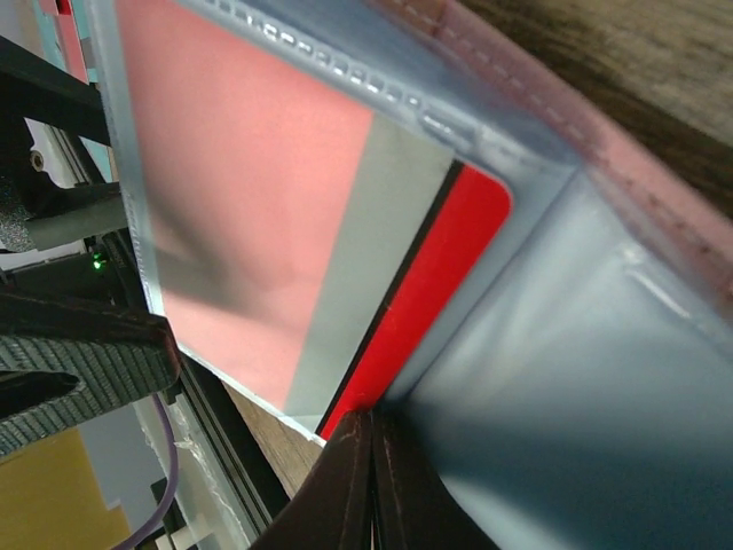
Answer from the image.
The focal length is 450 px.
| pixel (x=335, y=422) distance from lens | 97 mm. |
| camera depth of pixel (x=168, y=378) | 82 mm. |
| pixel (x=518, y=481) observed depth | 66 mm. |
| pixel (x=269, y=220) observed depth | 70 mm. |
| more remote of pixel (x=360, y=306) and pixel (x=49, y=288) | Pixel (x=49, y=288). |
